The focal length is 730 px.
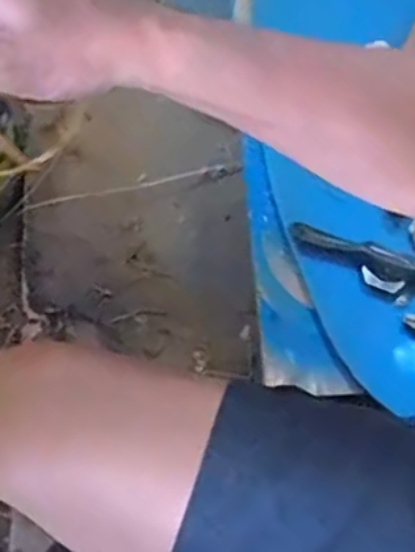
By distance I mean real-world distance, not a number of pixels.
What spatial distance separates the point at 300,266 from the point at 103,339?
291 mm

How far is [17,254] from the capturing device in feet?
3.052

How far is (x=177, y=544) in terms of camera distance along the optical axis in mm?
439

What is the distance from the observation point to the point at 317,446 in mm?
452

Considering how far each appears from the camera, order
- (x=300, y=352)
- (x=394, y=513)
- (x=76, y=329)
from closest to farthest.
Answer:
(x=394, y=513) → (x=300, y=352) → (x=76, y=329)

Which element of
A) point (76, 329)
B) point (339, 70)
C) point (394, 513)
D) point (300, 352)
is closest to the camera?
point (339, 70)

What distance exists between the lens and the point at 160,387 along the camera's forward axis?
1.436ft

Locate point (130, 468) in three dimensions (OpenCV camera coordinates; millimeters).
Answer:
(-44, 109, 424)

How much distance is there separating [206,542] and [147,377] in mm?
99

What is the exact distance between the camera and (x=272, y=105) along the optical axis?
0.374 metres

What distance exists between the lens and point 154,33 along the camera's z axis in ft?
1.171

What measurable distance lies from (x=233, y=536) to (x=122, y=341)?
51.5cm

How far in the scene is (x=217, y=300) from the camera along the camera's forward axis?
0.952 m

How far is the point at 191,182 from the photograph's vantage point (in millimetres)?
987

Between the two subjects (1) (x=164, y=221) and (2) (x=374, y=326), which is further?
(1) (x=164, y=221)

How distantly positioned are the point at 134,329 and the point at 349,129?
1.959 ft

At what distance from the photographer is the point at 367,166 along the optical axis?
1.269 feet

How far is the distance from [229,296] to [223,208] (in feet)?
0.401

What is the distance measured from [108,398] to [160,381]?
0.033m

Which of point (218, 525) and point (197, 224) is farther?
point (197, 224)

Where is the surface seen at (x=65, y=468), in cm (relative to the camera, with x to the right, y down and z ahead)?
(-8.1, 10.9, 42.1)

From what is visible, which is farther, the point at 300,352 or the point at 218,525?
the point at 300,352

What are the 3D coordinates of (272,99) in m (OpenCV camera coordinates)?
(0.033, -0.091, 0.372)
